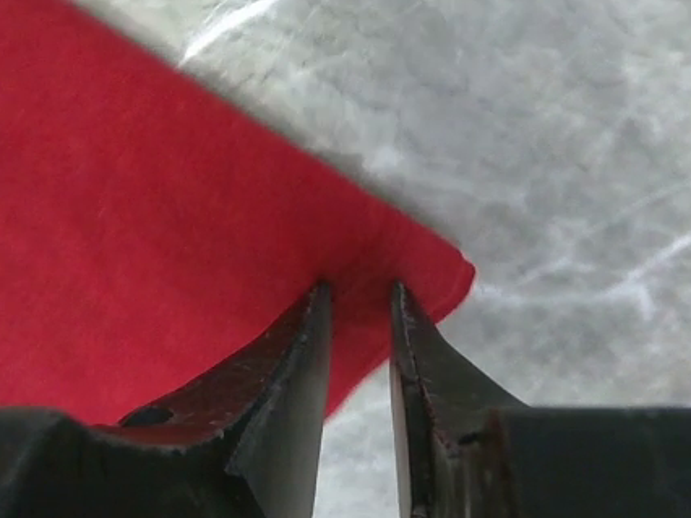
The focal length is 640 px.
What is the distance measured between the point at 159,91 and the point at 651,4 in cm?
10.0

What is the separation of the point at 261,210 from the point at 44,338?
6.2 cm

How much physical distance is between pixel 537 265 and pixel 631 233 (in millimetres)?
27

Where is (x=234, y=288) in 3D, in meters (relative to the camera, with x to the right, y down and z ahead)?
(-0.025, 0.007, 0.149)

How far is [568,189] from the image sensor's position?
5.91 inches

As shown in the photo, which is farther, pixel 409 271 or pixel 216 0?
pixel 409 271

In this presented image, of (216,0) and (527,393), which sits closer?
(216,0)

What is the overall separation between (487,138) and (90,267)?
0.091m

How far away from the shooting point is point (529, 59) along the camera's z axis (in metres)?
0.127

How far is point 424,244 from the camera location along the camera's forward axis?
5.86 inches

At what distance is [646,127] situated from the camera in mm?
143

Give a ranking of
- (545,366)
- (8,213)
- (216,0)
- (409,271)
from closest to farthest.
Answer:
(216,0) → (8,213) → (409,271) → (545,366)

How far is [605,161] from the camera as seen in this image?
147mm

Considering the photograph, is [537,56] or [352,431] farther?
[352,431]

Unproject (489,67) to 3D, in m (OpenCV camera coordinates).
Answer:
(0.029, -0.039, 0.127)

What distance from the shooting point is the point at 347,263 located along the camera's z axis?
0.149 meters

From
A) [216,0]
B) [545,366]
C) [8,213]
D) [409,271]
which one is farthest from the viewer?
[545,366]

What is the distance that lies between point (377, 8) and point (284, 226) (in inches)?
1.96

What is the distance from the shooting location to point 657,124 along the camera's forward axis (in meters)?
0.143

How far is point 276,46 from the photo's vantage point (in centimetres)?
11.6

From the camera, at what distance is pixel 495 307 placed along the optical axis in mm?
171

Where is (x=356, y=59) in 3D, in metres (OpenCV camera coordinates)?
(0.002, -0.038, 0.121)

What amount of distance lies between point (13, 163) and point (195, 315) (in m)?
0.052
